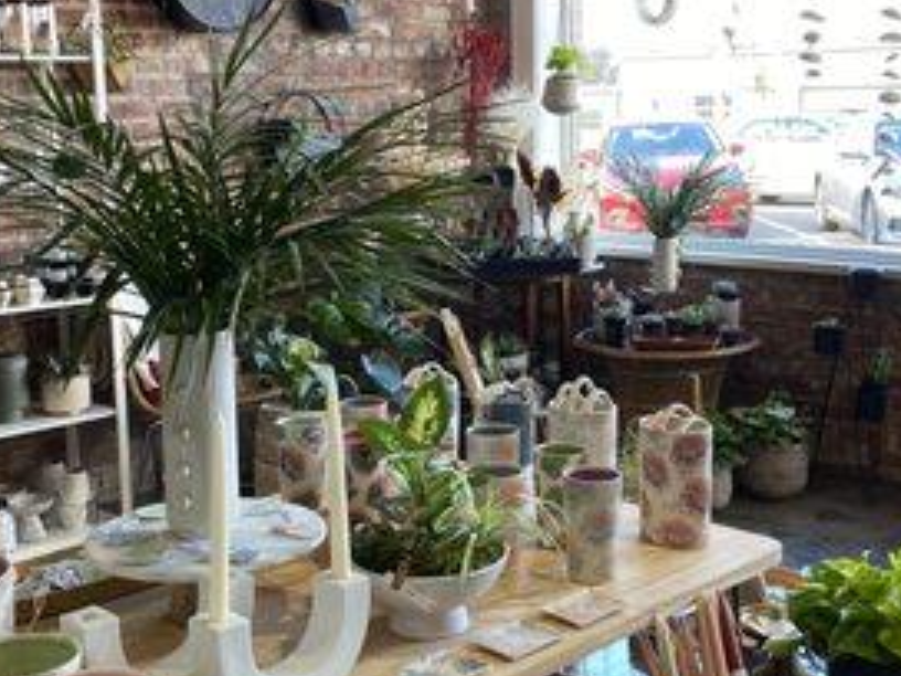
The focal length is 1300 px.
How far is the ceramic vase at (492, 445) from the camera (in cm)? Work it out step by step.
Endpoints: (465, 445), (520, 445)
Real size ≈ 8.4 cm
Size in the image = 520 - 465 = 55 px
Distance = focal length × real size / size in the image = 1300 × 8.4 / 55 = 198.5 cm
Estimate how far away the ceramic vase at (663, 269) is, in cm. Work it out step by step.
Endpoints: (665, 236), (665, 294)
Real size ≈ 22.4 cm
Size in the image = 294 - 236 = 58 px
Distance = focal length × real size / size in the image = 1300 × 22.4 / 58 = 502.1 cm
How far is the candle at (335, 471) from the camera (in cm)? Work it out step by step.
Endpoints: (328, 366), (340, 579)
Real size ≈ 24.3 cm
Size in the image = √((340 - 328)² + (579 - 366)²) = 213 px
Distance = focal length × real size / size in the image = 1300 × 24.3 / 213 = 148.3 cm
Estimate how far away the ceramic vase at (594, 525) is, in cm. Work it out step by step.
Endpoints: (590, 465), (590, 586)
Real size ≈ 16.7 cm
Size in the image = 586 - 465 = 121 px
Distance = focal length × real size / size in the image = 1300 × 16.7 / 121 = 179.4 cm
